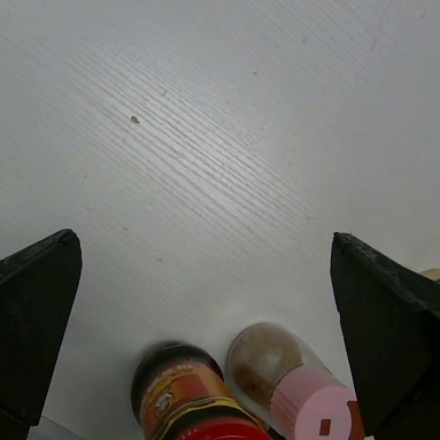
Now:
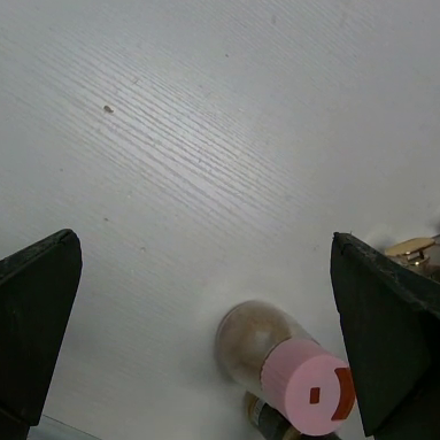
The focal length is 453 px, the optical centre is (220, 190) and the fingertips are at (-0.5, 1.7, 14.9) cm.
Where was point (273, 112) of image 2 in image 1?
[298, 132]
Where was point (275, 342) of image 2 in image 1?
[286, 368]
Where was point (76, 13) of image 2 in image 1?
[110, 23]
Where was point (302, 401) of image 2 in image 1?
[312, 432]
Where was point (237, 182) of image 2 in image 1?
[257, 200]
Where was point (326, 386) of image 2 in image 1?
[337, 418]
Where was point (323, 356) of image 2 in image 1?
[335, 387]
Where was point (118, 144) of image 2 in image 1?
[143, 154]
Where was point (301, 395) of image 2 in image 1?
[311, 426]
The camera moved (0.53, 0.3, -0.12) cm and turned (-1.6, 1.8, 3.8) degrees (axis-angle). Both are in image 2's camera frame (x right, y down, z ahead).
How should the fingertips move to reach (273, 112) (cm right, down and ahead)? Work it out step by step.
In image 1: (298, 132)
Lens distortion: small
Without the rotation = (298, 132) rotated by (1.6, -1.8, -3.8) degrees = (279, 115)
Disparity in x = 279 - 273 = 6 px, too small to triangulate
Depth by eye ≈ 36.5 cm
Right of the camera = (x - centre x) * depth / focal length = (273 - 220) * 36.5 / 453 = 4.3 cm
Down from the camera = (y - centre y) * depth / focal length = (112 - 190) * 36.5 / 453 = -6.3 cm
Offset = (right, down, depth) - fingertips = (4.3, -6.3, 36.5) - (-0.5, 1.7, 14.9) = (4.8, -8.0, 21.6) cm
Would the fingertips close on that exact spot? no
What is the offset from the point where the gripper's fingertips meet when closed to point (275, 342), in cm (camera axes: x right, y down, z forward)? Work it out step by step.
In image 1: (286, 368)
Lens distortion: small
Without the rotation = (286, 368) rotated by (1.6, -1.8, -3.8) degrees = (282, 349)
Disparity in x = 282 - 275 = 7 px, too small to triangulate
Depth by eye ≈ 29.1 cm
Right of the camera ≈ 3.6 cm
Down from the camera ≈ 9.9 cm
Offset = (right, down, depth) - fingertips = (3.6, 9.9, 29.1) - (-0.5, 1.7, 14.9) = (4.1, 8.2, 14.2) cm
Would the fingertips close on that exact spot? no
